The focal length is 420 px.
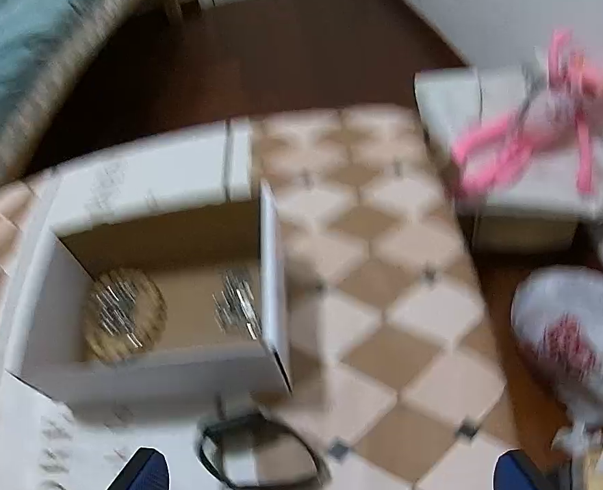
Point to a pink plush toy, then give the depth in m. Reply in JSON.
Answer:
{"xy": [546, 117], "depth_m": 0.687}

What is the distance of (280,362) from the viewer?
22.6cm

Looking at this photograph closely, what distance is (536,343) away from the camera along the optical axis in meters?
0.598

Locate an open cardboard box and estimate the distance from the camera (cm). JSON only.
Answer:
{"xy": [272, 294], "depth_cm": 22.8}

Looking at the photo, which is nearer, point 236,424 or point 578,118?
point 236,424

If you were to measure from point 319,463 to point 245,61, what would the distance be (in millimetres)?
1562

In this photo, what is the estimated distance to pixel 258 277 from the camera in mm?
322

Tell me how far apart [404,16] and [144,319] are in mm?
1897

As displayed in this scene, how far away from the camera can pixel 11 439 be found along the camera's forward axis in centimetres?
25.8

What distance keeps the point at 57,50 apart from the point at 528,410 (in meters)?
1.240

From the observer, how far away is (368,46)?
4.967 feet

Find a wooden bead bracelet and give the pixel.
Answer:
(125,315)

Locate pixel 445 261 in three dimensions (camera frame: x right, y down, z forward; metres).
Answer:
(0.110, 0.010, 0.313)

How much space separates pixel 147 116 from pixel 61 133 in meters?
0.391

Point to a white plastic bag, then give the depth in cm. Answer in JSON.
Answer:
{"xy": [580, 342], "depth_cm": 51.1}

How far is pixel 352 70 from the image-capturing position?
1.392 metres

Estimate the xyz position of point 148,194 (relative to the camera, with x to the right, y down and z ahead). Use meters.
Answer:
(-0.153, -0.056, 0.405)

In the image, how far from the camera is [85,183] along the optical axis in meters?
0.437

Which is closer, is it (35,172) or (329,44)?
(35,172)

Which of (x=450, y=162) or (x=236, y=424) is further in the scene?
(x=450, y=162)

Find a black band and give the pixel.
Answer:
(259, 452)

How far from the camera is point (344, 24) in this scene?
1684mm
